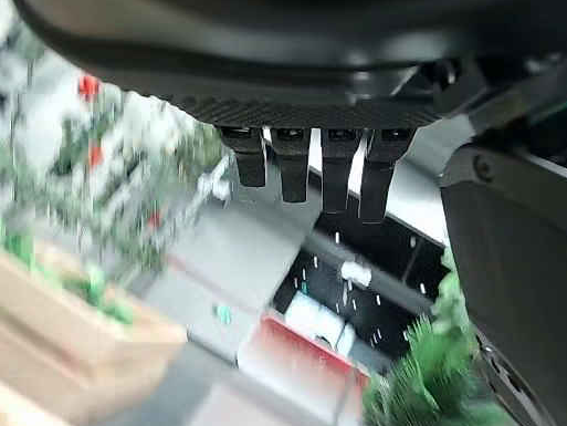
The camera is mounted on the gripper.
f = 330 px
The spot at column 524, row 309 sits 6.2 centimetres from the camera.
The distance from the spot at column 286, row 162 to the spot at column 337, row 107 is 6.9 centimetres.
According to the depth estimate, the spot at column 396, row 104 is 6.9 centimetres from the camera.
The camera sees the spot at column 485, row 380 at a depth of 10.1 centimetres.
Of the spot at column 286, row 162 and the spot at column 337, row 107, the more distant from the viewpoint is the spot at column 286, row 162.
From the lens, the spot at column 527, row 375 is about 7.7 centimetres away.
